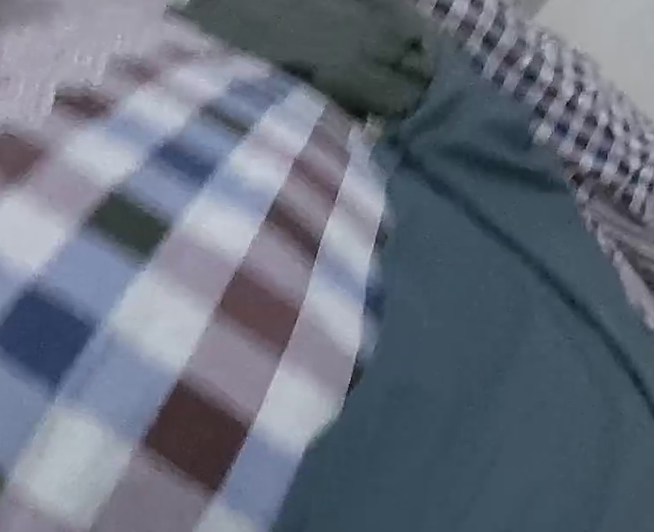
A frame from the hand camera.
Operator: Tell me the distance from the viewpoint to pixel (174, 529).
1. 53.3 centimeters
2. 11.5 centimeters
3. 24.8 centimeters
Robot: 2
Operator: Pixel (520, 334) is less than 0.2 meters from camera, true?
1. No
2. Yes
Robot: 1
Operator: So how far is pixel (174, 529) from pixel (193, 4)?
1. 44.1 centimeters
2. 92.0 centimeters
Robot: 1
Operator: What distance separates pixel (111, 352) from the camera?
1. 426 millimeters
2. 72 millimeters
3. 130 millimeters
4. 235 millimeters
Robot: 3
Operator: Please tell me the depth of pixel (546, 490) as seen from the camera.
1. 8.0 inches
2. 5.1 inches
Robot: 1
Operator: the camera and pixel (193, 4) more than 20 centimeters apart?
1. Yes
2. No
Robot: 1
